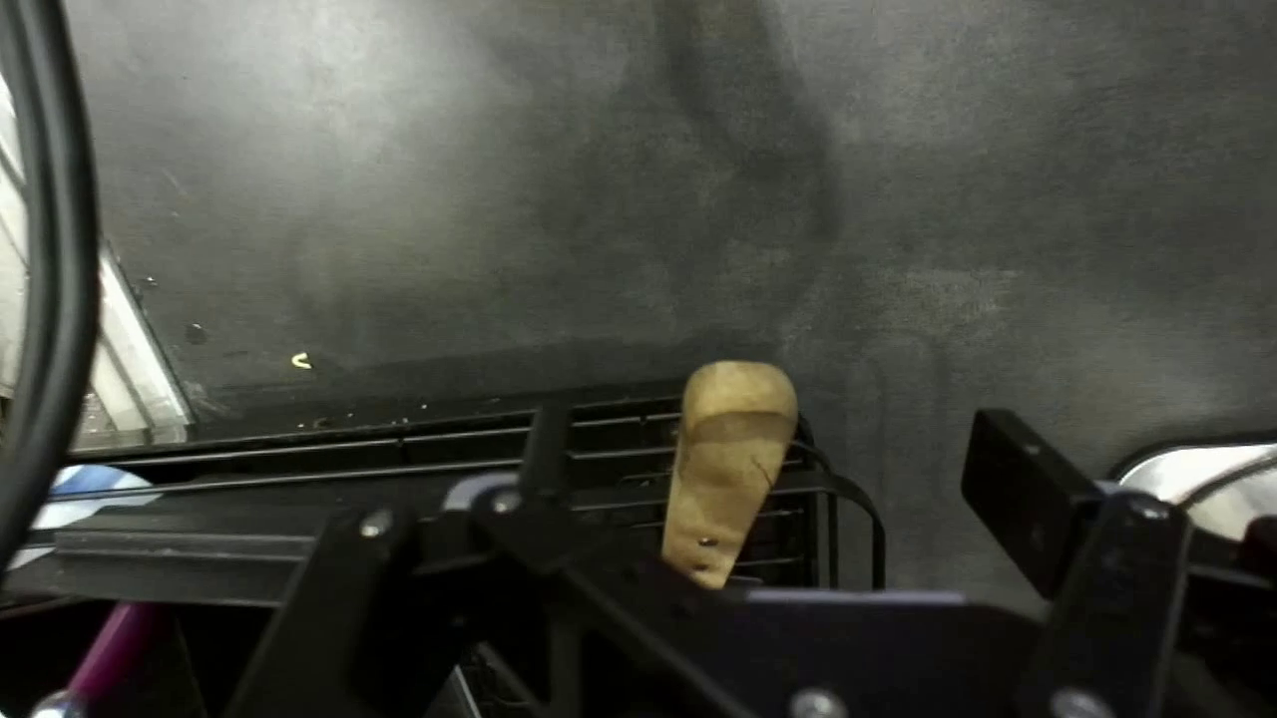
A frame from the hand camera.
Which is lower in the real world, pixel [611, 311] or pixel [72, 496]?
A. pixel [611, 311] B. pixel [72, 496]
A

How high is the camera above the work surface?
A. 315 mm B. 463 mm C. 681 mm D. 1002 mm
A

